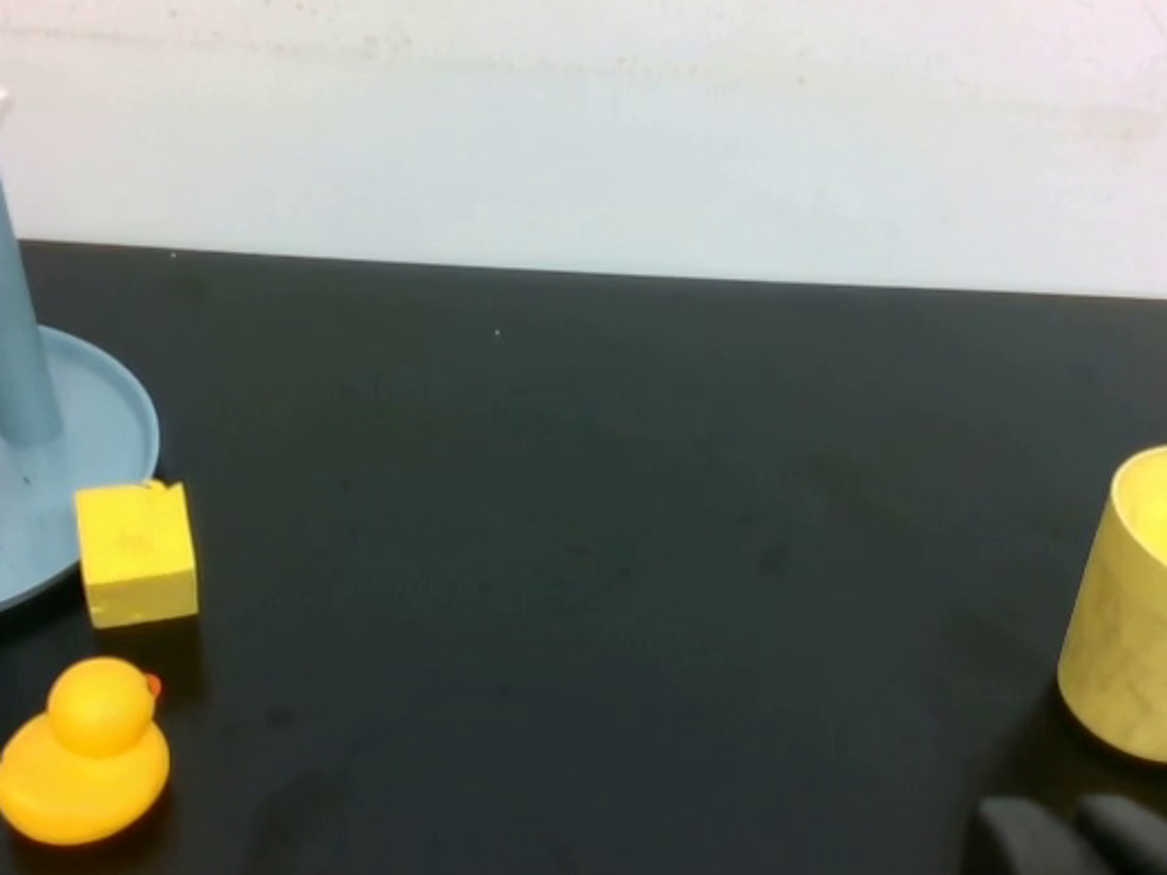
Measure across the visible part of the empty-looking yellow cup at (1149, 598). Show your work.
Actual size ≈ 8.5 cm
Opposite edges: (1149, 449), (1149, 760)
Size in the image = 760 − 449 = 311 px
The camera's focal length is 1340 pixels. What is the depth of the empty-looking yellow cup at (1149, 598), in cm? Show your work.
Distance from the camera = focal length × actual size / size in the image = 1340 × 8.5 / 311 = 36.6 cm
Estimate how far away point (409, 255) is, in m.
0.52
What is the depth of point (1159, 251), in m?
0.54
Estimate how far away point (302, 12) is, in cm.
46.5
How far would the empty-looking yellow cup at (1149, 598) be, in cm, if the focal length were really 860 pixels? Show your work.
Distance from the camera = focal length × actual size / size in the image = 860 × 8.5 / 311 = 23.5 cm
